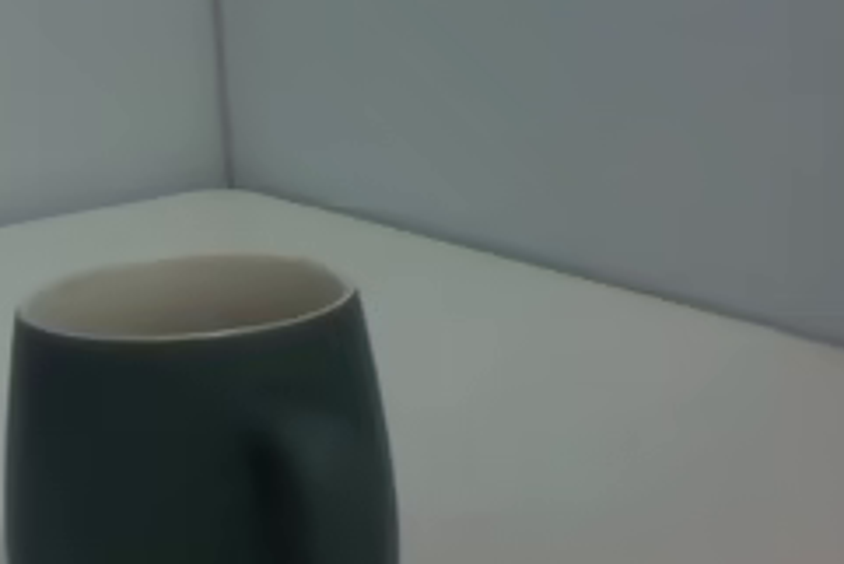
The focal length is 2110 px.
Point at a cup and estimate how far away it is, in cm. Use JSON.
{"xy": [197, 439], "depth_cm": 45.6}
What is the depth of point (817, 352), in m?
0.700
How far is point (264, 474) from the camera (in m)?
0.457
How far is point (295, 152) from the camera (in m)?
0.943
